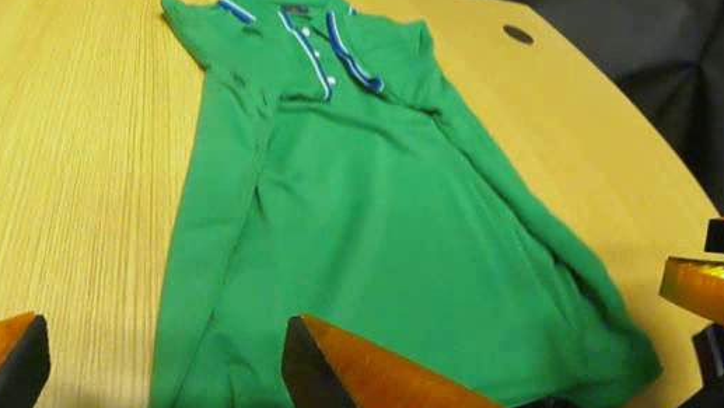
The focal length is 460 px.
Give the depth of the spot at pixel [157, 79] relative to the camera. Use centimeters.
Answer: 29.3 cm
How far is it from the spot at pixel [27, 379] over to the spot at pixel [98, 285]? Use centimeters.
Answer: 11.9 cm
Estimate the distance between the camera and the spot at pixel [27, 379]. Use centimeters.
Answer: 9.2 cm
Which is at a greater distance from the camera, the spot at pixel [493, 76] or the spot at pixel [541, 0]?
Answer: the spot at pixel [541, 0]
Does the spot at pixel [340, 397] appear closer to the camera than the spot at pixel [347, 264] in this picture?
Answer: yes
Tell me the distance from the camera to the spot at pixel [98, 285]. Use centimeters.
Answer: 20.1 cm
